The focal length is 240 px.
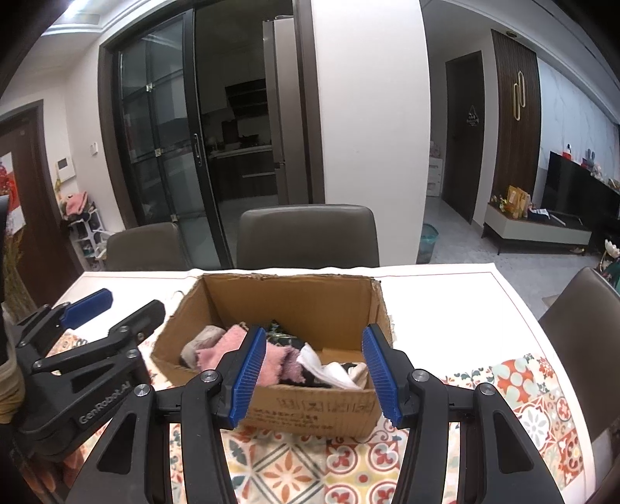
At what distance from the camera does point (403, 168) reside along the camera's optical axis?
1157 millimetres

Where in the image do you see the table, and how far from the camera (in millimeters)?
[446,302], 429 millimeters

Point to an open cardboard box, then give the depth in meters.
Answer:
[291, 299], 0.303 meters

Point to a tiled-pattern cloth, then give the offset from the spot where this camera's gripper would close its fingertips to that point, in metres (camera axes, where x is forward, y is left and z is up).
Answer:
(279, 465), offset (0.086, 0.043, -0.206)

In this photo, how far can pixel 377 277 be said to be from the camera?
51.6 cm

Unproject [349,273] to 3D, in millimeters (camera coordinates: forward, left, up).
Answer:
(534, -80, -13)

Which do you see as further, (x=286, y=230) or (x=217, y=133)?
(x=217, y=133)

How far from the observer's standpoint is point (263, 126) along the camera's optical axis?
2.960 m

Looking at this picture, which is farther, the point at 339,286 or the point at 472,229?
the point at 472,229

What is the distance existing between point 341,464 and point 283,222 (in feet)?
1.768

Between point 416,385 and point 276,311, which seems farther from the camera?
point 276,311

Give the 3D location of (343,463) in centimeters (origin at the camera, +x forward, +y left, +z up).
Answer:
(21.5, -3.6, -23.6)

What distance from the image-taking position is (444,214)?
8.599ft

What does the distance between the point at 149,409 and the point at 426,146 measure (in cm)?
139.7

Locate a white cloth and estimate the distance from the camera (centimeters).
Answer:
(326, 368), 23.3 centimeters

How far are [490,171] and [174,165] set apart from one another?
278.7 centimetres

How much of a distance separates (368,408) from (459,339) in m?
0.276

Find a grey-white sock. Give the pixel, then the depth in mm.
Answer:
(205,341), 264 mm

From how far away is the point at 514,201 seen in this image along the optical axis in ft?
5.241

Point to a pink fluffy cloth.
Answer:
(233, 345)

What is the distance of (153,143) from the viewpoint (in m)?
1.189

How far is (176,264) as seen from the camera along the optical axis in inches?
24.40

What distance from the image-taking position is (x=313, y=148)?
113.7 centimetres
